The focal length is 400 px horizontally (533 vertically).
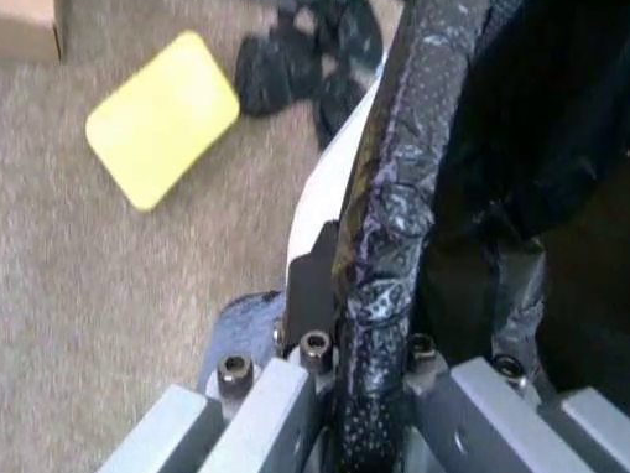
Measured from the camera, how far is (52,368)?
293 mm

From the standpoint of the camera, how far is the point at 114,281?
0.319m

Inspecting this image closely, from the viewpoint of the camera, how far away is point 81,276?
307 millimetres

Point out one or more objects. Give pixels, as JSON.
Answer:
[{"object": "trash bin", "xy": [329, 187]}]

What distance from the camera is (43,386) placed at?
0.290 metres

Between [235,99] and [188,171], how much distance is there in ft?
0.207

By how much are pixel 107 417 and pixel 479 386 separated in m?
0.314

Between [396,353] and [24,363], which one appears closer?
[396,353]

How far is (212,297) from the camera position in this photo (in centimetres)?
35.7

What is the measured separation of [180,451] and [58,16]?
0.971 feet

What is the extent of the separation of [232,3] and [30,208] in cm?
21.9

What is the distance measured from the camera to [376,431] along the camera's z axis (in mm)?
82

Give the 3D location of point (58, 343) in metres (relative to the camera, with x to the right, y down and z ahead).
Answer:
(-0.193, 0.061, 0.296)

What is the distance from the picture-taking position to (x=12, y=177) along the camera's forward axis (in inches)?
11.42

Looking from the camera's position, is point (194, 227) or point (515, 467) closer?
point (515, 467)

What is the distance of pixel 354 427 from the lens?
8.1 centimetres

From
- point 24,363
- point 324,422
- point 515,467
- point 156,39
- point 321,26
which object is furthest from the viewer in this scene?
point 321,26

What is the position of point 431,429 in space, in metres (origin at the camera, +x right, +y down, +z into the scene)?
(0.026, 0.032, 0.089)
